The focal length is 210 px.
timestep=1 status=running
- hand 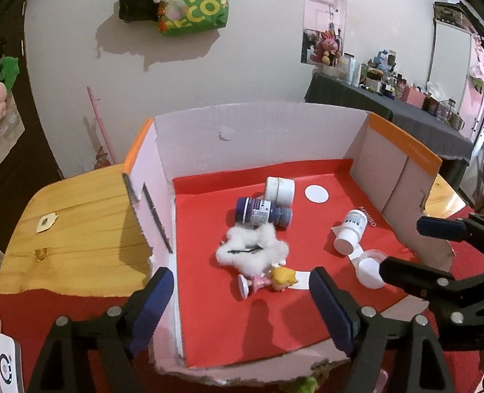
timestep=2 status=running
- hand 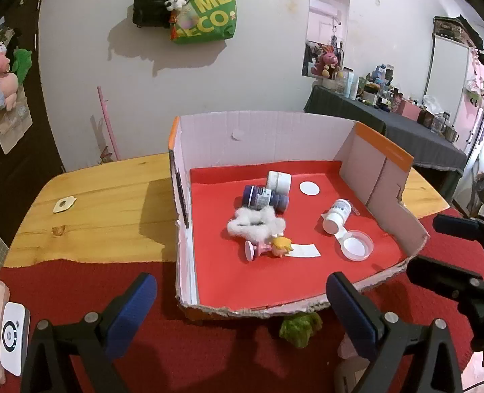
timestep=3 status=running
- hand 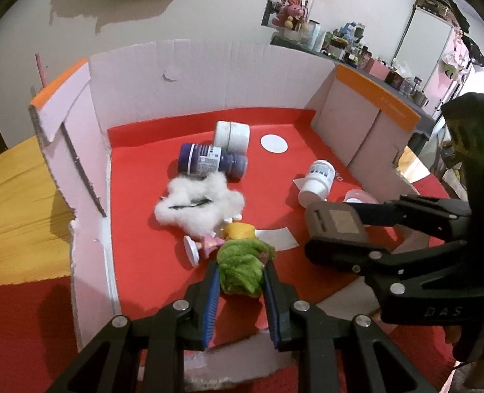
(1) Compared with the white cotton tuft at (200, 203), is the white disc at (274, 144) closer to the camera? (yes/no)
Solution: no
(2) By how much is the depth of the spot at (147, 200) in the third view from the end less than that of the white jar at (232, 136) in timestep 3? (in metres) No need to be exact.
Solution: 0.03 m
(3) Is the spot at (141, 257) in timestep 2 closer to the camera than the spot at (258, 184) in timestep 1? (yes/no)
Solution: yes
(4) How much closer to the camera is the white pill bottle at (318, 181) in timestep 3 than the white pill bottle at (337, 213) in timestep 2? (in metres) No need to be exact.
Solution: 0.06 m
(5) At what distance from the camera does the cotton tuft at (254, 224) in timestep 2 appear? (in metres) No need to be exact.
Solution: 0.23 m
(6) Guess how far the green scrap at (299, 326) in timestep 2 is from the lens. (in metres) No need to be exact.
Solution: 0.13 m
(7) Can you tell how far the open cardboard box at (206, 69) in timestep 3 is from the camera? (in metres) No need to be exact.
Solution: 0.17 m
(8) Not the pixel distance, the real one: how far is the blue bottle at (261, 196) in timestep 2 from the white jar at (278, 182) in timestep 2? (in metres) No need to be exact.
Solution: 0.03 m
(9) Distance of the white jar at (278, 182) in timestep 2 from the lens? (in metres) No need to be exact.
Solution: 0.27 m
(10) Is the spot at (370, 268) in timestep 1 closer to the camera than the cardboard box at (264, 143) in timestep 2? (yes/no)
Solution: yes
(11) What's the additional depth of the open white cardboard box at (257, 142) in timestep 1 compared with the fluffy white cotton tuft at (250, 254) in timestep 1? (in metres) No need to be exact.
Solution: 0.07 m
